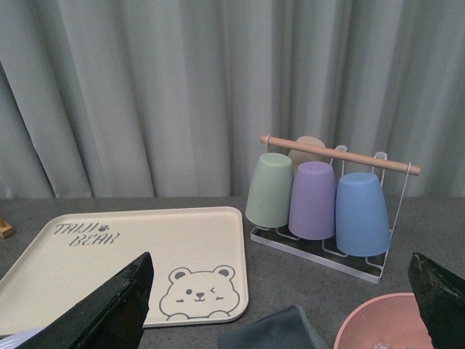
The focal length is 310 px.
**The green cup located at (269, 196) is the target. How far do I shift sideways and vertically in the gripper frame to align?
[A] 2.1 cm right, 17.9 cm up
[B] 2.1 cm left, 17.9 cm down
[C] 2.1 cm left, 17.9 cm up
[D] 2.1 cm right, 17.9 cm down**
[D] 2.1 cm right, 17.9 cm down

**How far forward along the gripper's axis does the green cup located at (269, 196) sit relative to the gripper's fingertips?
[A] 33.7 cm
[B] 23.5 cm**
[A] 33.7 cm

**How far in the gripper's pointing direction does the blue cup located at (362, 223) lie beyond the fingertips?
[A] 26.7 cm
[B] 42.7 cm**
[A] 26.7 cm

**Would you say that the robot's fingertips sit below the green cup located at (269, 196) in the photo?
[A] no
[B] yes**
[B] yes

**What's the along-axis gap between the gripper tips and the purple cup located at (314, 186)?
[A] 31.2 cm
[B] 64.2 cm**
[A] 31.2 cm

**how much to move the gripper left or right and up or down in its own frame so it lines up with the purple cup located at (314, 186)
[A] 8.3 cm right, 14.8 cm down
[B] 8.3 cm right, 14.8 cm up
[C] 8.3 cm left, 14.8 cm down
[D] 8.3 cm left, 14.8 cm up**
[A] 8.3 cm right, 14.8 cm down

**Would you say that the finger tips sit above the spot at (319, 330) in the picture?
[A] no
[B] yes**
[B] yes

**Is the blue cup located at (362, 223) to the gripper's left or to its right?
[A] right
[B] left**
[A] right

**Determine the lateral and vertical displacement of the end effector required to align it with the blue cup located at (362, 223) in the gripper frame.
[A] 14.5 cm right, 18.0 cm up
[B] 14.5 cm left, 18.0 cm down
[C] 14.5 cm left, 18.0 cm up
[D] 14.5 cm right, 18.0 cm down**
[D] 14.5 cm right, 18.0 cm down

